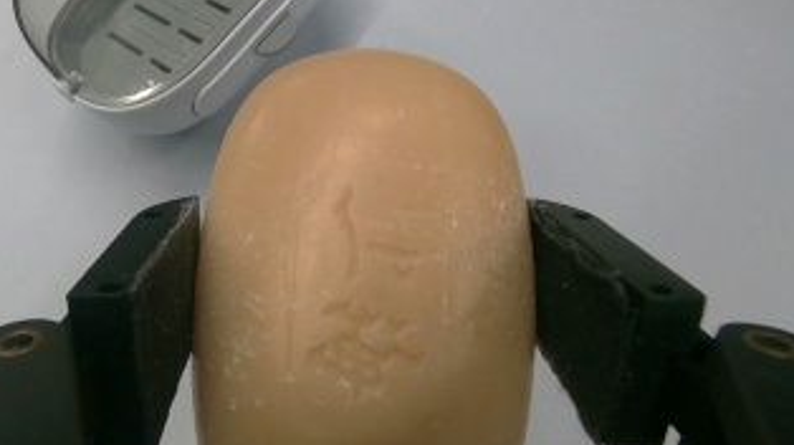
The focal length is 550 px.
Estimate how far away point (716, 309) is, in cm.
20.5
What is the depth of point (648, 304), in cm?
7.1
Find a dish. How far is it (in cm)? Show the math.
Location: (170, 16)
Opposite edges: (26, 40), (289, 40)
Apparent span = 289 - 26 = 263 px
Real span ≈ 9.7 cm
Depth = focal length · real span / apparent span = 550 · 9.7 / 263 = 20.3 cm
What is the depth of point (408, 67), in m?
0.100
